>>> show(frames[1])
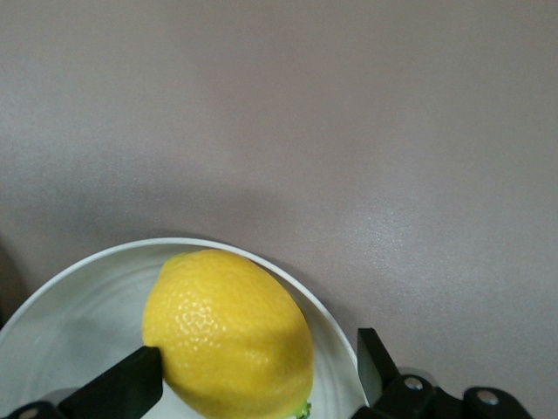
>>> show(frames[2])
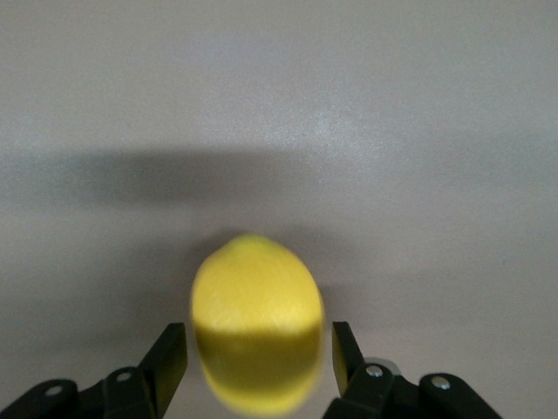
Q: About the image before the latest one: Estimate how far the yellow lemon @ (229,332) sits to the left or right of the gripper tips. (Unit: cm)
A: Left by 1.0 cm
